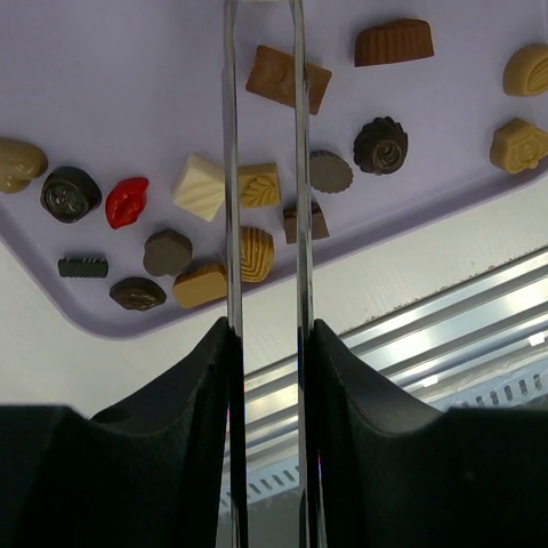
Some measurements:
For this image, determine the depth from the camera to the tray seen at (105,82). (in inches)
I'd estimate 8.5 inches.
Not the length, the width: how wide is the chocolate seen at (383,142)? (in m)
The chocolate seen at (383,142): about 0.027 metres.
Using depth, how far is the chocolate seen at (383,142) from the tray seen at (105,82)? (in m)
I get 0.138 metres.
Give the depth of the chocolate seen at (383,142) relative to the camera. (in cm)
22.2 centimetres, roughly.
